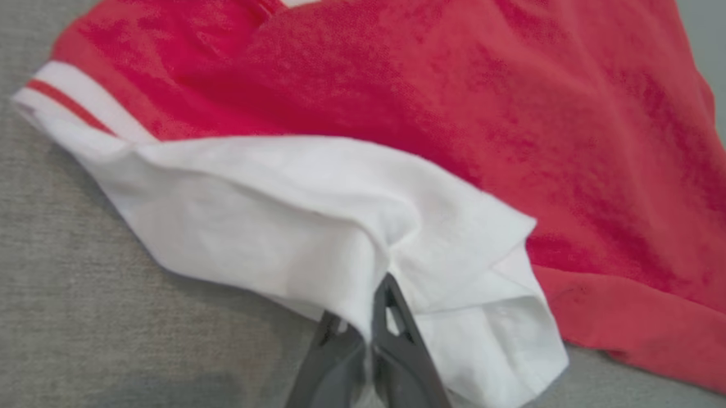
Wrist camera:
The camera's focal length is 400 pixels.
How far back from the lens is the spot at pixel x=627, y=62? 0.200m
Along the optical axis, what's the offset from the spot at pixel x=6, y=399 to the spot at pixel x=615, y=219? 0.091m
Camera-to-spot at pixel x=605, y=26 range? 0.200m
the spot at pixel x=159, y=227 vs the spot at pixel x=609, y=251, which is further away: the spot at pixel x=609, y=251
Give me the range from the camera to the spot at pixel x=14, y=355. 0.094m
